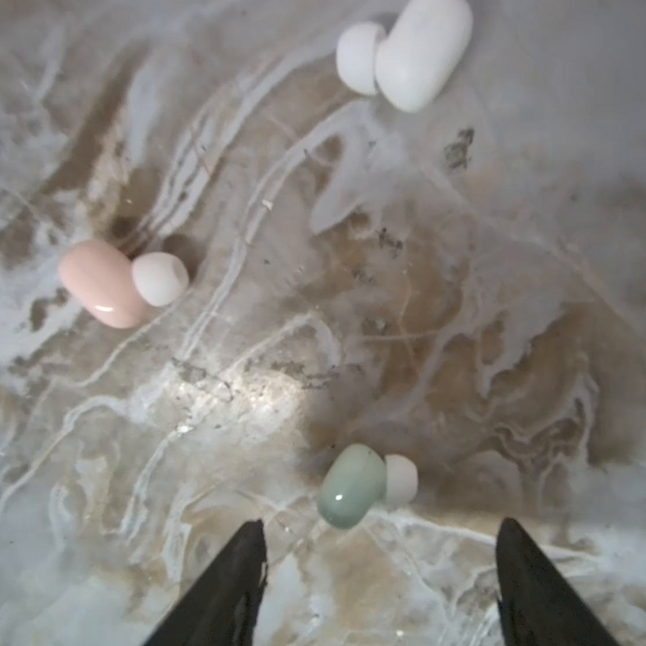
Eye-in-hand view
If the centre marker had to be moved to sit on the pink earbud at column 104, row 282, should the marker go left or right?
left
Swiping the pink earbud at column 104, row 282 away from the gripper: right or left, from the camera's view?
left
